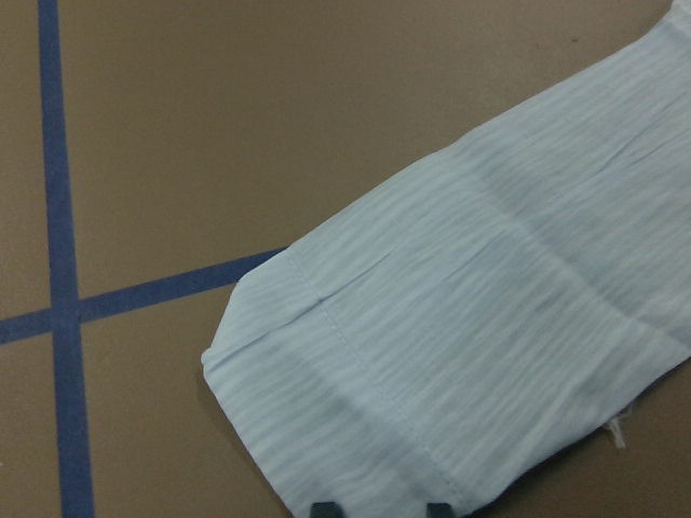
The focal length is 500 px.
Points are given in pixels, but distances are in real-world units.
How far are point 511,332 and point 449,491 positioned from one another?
2.35 inches

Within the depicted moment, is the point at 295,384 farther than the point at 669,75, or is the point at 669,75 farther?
the point at 669,75

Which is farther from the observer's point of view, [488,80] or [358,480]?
[488,80]

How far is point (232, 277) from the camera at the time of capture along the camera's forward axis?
0.20 metres

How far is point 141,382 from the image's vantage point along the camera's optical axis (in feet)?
0.58

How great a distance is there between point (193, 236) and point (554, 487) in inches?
6.25

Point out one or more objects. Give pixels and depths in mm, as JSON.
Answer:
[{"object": "cuff", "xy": [325, 378], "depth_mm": 173}]

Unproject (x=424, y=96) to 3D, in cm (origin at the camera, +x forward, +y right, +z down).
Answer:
(23.9, 3.7, -7.9)

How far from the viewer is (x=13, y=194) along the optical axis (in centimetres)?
21.1

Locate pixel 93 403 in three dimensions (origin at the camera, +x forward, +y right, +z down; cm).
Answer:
(17.3, -8.7, 4.9)

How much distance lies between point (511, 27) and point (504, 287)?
0.499 ft

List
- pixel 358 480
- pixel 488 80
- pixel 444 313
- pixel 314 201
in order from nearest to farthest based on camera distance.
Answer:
1. pixel 358 480
2. pixel 444 313
3. pixel 314 201
4. pixel 488 80

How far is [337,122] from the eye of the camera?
0.758ft

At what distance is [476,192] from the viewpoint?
0.21 m

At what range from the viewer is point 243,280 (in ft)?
0.63

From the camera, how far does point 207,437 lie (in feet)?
0.55

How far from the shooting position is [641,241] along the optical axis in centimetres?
20.2

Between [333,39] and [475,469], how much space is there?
209 mm
